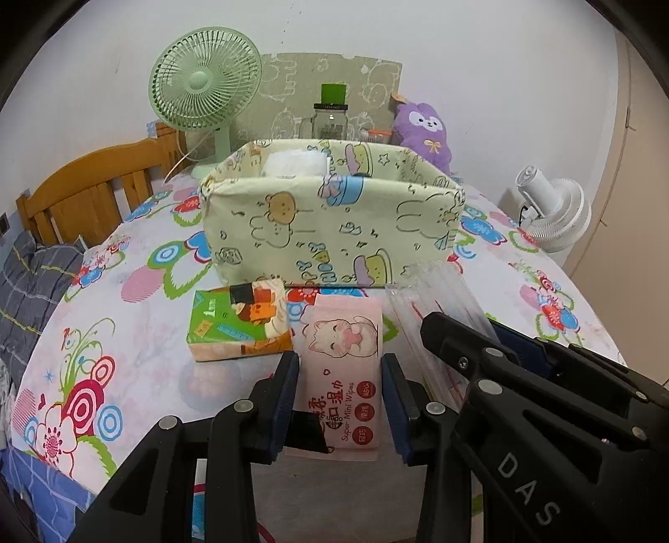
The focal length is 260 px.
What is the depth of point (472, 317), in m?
0.116
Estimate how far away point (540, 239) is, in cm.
59.5
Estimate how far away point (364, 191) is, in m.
0.158
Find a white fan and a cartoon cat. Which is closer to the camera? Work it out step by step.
White fan: pixel (549, 200), depth ≈ 54.2 cm
Cartoon cat: pixel (338, 338), depth ≈ 12.6 cm
Depths: 12.6 < 54.2
Closer to the camera: cartoon cat
